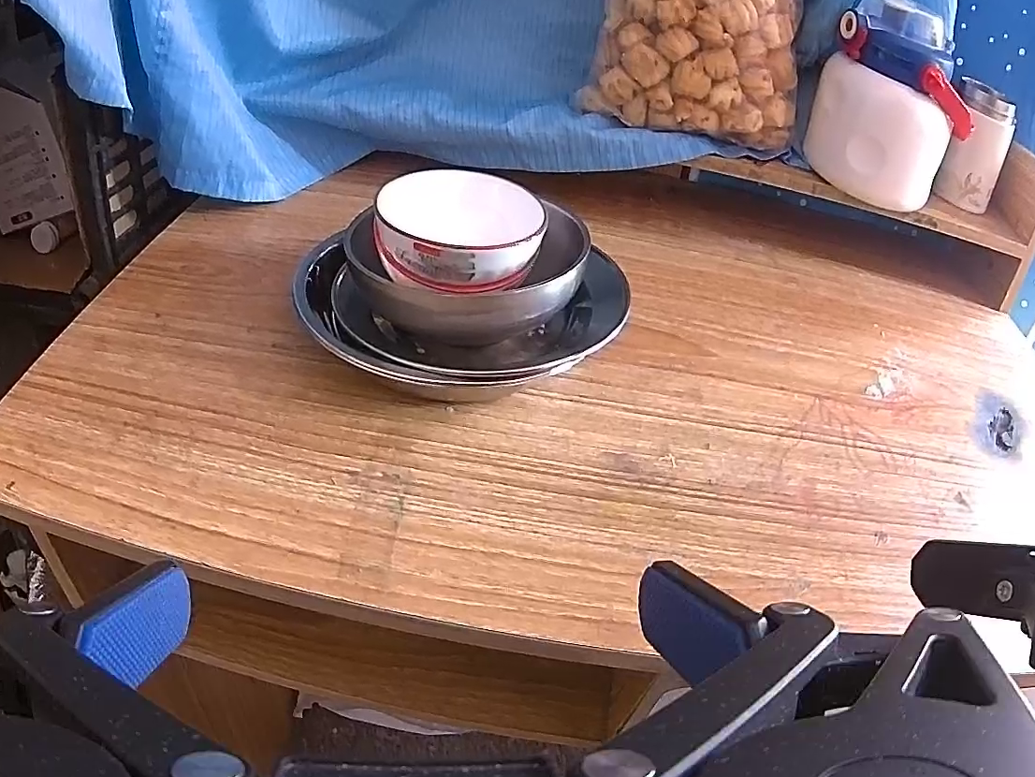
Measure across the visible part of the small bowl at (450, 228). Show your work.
Real size ≈ 8.3 cm
Opposite edges: (374, 230), (545, 230)
Size in pixels = 545 - 374 = 171 px
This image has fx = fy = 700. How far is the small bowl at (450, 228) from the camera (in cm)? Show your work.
Depth = focal length × real size / size in pixels = 700 × 8.3 / 171 = 34.0 cm
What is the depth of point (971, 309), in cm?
45.4
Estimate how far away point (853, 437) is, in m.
0.331
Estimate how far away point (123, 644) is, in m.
0.105
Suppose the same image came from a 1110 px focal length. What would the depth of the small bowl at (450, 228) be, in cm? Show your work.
Depth = focal length × real size / size in pixels = 1110 × 8.3 / 171 = 53.9 cm
